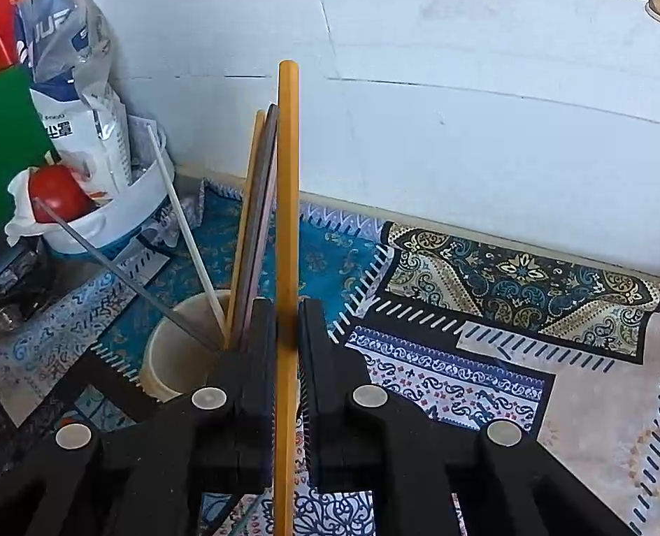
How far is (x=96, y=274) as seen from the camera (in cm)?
41.7

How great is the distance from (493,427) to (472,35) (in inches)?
9.37

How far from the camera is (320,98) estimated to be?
33.0 centimetres

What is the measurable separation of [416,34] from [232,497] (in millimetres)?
346

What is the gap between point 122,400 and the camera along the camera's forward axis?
1.147 ft

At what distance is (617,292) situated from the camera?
0.271m

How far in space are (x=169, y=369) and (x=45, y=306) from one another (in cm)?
24.0

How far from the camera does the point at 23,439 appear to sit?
32.5cm

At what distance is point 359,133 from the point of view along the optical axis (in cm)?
33.8

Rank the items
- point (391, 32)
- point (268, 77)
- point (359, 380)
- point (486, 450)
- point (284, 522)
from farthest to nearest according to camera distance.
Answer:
point (268, 77)
point (391, 32)
point (284, 522)
point (359, 380)
point (486, 450)

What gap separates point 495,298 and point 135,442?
0.335 metres

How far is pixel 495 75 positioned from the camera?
0.793ft

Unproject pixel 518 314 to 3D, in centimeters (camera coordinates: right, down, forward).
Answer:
(15.8, 4.3, 33.8)

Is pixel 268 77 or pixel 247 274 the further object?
pixel 268 77

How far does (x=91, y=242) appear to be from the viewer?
0.391 m

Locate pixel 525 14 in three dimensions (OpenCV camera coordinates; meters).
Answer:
(0.119, -0.141, 0.201)

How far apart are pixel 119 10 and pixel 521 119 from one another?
0.400 metres

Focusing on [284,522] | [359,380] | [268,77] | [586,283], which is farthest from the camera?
[268,77]

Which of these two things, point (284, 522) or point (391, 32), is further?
point (391, 32)

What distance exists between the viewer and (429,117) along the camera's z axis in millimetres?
293

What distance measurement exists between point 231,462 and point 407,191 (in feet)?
1.037

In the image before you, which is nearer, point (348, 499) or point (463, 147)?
point (348, 499)

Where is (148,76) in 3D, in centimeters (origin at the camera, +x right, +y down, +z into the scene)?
(-20.0, -21.0, 41.5)
